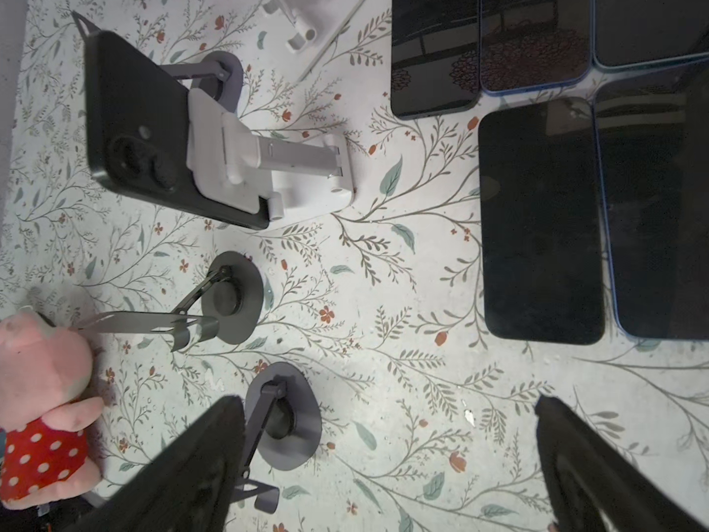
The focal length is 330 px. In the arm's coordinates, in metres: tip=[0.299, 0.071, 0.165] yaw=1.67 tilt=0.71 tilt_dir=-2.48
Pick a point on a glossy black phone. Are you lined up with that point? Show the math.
Glossy black phone: pixel (691, 279)
Where the gripper would land if it went straight down: (478, 326)
Offset right in the picture ≈ 0.120 m
Offset up in the picture ≈ 0.032 m
Picture right, in the arm's axes = (cos(yaw), sin(yaw)) = (cos(1.67), sin(1.67)) = (-0.099, 0.995)
Picture up, in the arm's axes = (-sin(yaw), cos(yaw)) = (-0.995, -0.099)
Move = offset right * picture right + offset up * picture up = 0.120 * (-0.099, 0.995) + 0.032 * (-0.995, -0.099) = (-0.044, 0.116) m
New position = tip + move = (0.299, 0.071) + (-0.044, 0.116) = (0.255, 0.187) m
Distance to move = sqrt((-0.044)^2 + 0.116^2) = 0.124 m
Lined up (within 0.02 m)? 0.124 >= 0.02, so no
